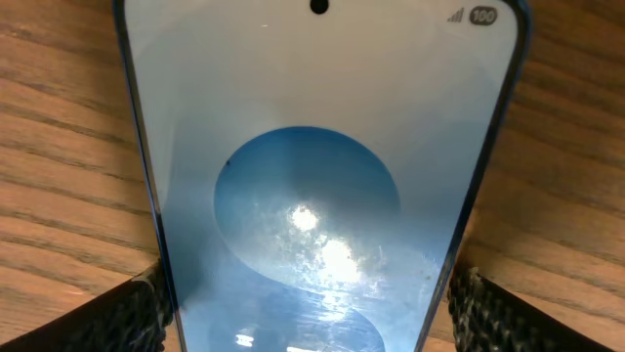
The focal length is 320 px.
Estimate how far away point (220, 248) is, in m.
0.08
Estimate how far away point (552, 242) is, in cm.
8.7
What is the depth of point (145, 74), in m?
0.07
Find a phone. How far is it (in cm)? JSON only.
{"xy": [319, 104], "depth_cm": 6.6}
